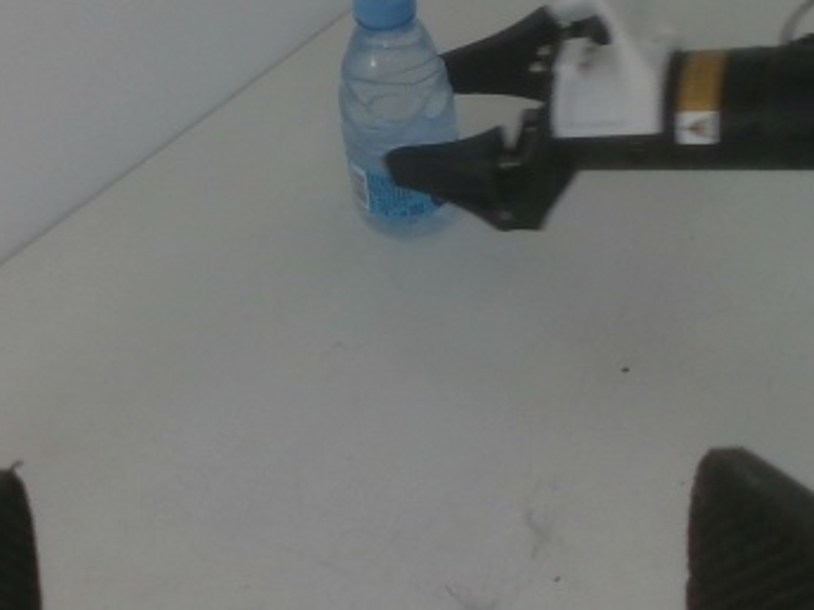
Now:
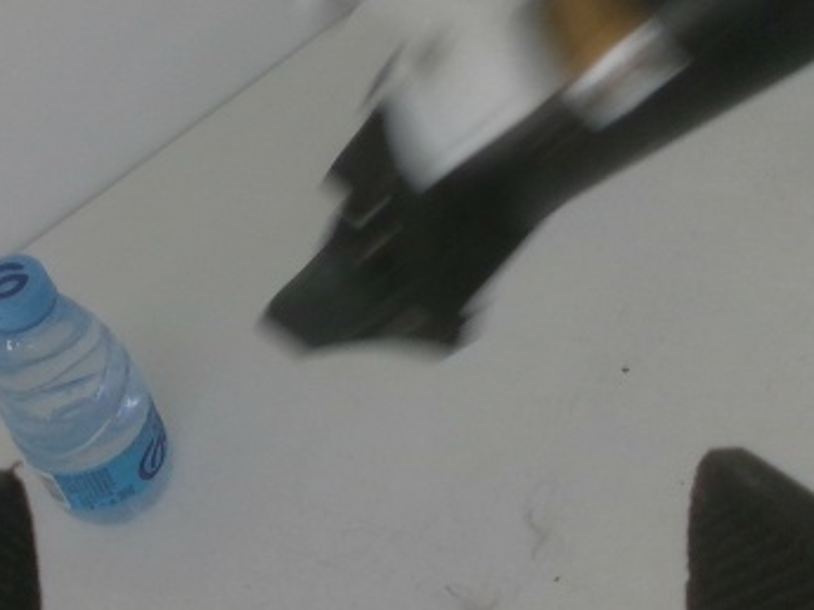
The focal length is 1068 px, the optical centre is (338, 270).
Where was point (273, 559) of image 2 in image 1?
[273, 559]
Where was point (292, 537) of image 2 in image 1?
[292, 538]
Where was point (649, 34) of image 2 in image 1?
moved
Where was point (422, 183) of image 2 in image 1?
moved
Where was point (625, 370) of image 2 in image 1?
[625, 369]
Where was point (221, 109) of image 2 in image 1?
[220, 109]
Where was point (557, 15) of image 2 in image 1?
moved
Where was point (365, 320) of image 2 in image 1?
moved
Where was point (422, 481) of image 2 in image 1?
[422, 481]
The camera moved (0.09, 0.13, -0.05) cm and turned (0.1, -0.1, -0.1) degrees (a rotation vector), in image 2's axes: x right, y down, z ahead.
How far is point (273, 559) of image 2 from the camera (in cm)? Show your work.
In image 1: (273, 559)
Lens distortion: small
Corrected for the turn = (273, 559) rotated by (-0.1, 0.1, 0.1) degrees = (274, 561)
Shift in y = 561 - 559 = 2 px, too small to triangulate
Depth ≈ 52.8 cm
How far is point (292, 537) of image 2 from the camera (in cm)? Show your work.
In image 1: (292, 538)
Lens distortion: small
Corrected for the turn = (292, 538) rotated by (-0.1, 0.1, 0.1) degrees = (293, 540)
Shift in y = 540 - 537 = 3 px, too small to triangulate
Depth ≈ 53.3 cm
